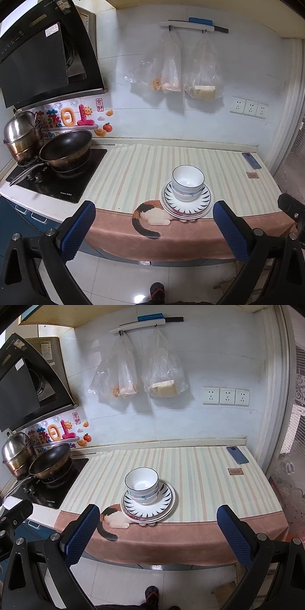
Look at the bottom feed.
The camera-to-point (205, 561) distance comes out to 407 mm.
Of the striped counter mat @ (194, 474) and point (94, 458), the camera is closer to the striped counter mat @ (194, 474).
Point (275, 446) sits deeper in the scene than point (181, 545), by 171 mm.
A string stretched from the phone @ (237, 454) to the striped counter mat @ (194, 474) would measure 300 mm.
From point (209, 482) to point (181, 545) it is 295 mm.
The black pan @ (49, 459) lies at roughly 772 mm from the camera.
